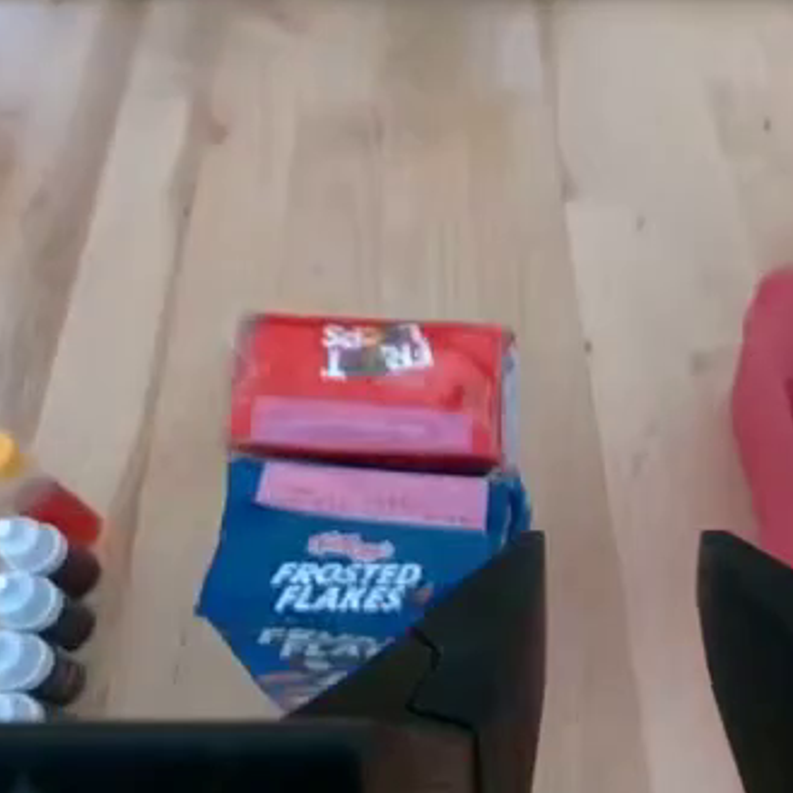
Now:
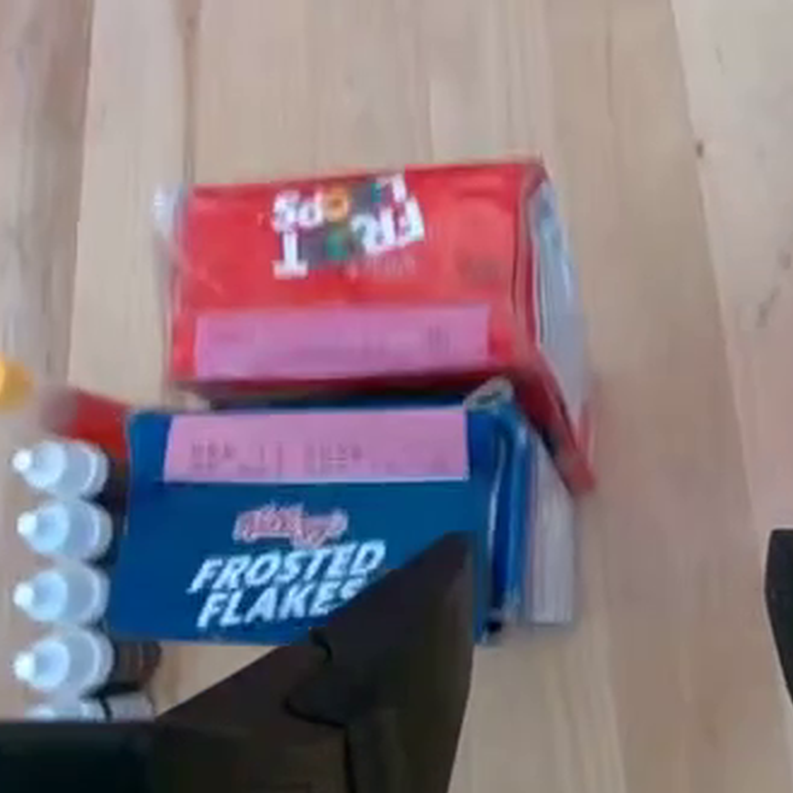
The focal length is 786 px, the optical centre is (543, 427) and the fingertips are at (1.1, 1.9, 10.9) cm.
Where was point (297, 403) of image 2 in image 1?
[353, 465]
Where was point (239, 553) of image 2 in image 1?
[310, 561]
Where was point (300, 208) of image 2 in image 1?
[343, 335]
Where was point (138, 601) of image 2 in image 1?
[228, 585]
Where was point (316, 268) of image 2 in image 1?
[352, 376]
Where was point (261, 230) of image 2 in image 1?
[314, 345]
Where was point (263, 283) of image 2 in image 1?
[312, 381]
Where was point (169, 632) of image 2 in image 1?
[248, 613]
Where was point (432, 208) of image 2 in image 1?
[436, 348]
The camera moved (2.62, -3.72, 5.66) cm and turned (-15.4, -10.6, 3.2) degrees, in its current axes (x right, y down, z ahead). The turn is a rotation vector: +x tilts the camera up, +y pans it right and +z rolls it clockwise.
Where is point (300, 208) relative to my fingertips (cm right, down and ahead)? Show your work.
Match in image 1: (343, 335)
Lens distortion: small
Corrected for the turn = (343, 335) rotated by (15.4, 10.6, -3.2) degrees = (474, 122)
Parallax in x = 474 - 300 = 174 px
Pixels from centre = 474 - 543 = -69 px
Depth = (focal length * move right - pixels from centre * move ahead) / parallax = (786 * 2.62 - (-69) * 5.66) / 174 = (2059.32 - (-390.54)) / 174 = 2449.86 / 174 = 14.1 cm
Right of the camera = (x - centre x) * depth / focal length = (300 - 543) * 14.1 / 786 = -4.4 cm
Down from the camera = (y - centre y) * depth / focal length = (208 - 427) * 14.1 / 786 = -3.9 cm
From the fingertips = (right, down, depth) - fingertips = (-4.4, -3.9, 14.1) - (1.1, 1.9, 10.9) = (-5.5, -5.8, 3.2) cm
Between the fingers? no
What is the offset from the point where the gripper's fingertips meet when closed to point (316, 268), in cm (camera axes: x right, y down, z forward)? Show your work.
Match in image 1: (352, 376)
Lens distortion: small
Corrected for the turn = (352, 376) rotated by (15.4, 10.6, -3.2) degrees = (487, 166)
Parallax in x = 487 - 316 = 171 px
Pixels from centre = 487 - 543 = -56 px
Depth = (focal length * move right - pixels from centre * move ahead) / parallax = (786 * 2.62 - (-56) * 5.66) / 171 = (2059.32 - (-316.96)) / 171 = 2376.28 / 171 = 13.9 cm
Right of the camera = (x - centre x) * depth / focal length = (316 - 543) * 13.9 / 786 = -4.0 cm
Down from the camera = (y - centre y) * depth / focal length = (268 - 427) * 13.9 / 786 = -2.8 cm
From the fingertips = (right, down, depth) - fingertips = (-4.0, -2.8, 13.9) - (1.1, 1.9, 10.9) = (-5.1, -4.7, 3.0) cm
Between the fingers? no
